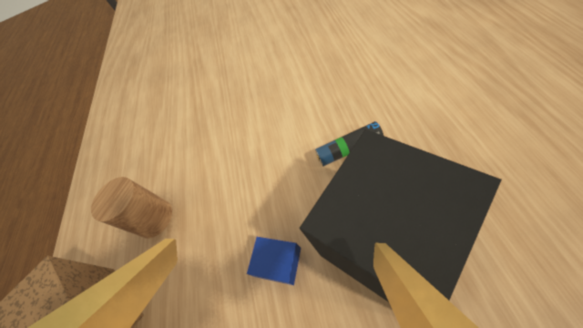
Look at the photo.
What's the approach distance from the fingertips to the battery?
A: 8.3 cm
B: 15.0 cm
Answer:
B
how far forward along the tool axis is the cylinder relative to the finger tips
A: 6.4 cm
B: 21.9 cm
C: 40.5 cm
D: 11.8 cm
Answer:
D
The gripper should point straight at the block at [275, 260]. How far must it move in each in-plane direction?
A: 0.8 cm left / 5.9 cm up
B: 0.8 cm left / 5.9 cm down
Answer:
B
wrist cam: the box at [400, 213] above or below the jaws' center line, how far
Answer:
1.0 cm up
